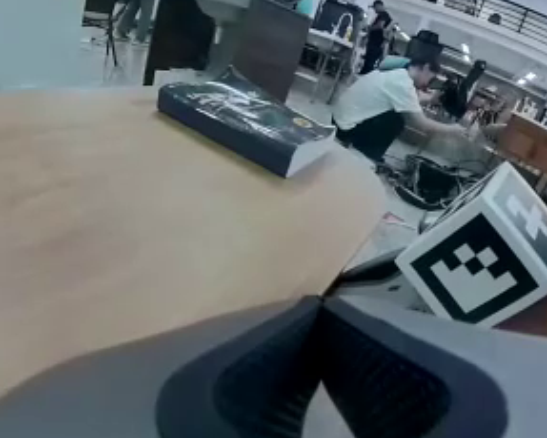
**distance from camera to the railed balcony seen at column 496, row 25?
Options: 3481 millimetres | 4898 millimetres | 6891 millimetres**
3481 millimetres

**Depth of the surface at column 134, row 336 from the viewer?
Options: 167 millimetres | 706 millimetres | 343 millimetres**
167 millimetres

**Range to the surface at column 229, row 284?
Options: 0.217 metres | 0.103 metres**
0.217 metres

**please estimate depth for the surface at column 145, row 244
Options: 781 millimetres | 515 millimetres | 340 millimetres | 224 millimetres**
224 millimetres

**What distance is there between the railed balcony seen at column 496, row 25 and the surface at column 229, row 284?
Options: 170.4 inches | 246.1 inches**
246.1 inches

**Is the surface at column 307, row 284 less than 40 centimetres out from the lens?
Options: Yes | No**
Yes

